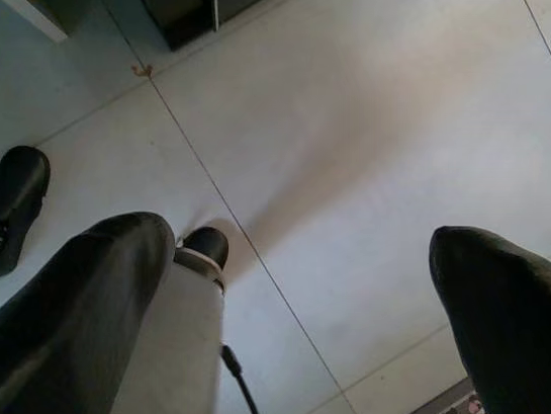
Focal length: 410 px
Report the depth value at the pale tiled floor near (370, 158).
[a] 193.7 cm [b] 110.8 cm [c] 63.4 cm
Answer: c
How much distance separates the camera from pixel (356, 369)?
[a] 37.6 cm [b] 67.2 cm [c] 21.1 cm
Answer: b
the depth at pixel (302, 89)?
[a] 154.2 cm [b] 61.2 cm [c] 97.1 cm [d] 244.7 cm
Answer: b
